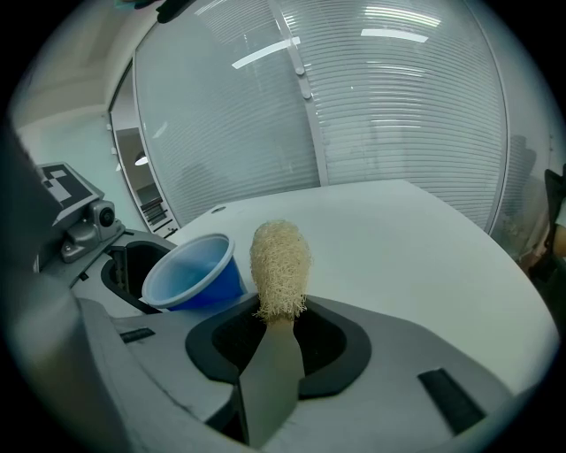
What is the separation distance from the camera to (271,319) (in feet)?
0.270

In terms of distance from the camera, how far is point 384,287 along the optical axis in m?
0.104

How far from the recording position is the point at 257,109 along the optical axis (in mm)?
408

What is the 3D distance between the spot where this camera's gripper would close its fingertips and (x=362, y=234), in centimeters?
15.4

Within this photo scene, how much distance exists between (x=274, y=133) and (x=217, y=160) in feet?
0.984

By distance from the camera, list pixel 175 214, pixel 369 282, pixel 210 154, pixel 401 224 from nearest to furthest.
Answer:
pixel 369 282, pixel 401 224, pixel 210 154, pixel 175 214

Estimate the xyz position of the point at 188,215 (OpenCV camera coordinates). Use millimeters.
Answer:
(-646, -72, 805)

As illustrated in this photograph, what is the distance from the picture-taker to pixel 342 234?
197 mm

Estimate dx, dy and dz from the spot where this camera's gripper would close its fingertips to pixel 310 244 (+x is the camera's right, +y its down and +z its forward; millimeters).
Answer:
(49, -25, 90)

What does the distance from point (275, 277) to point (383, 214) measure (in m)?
0.231

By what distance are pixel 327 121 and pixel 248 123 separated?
0.304m

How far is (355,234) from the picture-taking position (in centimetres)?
18.8

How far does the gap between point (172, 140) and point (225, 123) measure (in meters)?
0.394

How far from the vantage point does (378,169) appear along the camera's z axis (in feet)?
1.329

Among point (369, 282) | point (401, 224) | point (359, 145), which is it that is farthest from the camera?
point (359, 145)

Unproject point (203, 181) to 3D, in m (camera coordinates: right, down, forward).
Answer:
(-0.425, -0.237, 0.638)

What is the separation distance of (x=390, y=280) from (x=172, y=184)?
42.06 inches

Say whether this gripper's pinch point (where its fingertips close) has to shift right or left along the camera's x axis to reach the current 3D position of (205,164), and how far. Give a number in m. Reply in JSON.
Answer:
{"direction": "left", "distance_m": 0.382}

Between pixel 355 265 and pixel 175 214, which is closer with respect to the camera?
pixel 355 265

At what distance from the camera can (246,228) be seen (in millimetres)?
301

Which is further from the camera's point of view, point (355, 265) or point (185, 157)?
point (185, 157)

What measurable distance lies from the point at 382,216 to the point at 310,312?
0.220 metres

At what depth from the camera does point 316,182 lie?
50.7 cm

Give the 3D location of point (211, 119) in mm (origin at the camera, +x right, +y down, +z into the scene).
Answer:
(-316, -472, 459)

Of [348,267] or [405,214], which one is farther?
[405,214]

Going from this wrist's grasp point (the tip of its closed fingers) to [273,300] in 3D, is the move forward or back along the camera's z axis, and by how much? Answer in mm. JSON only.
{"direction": "back", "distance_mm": 24}

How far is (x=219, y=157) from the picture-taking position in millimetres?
548
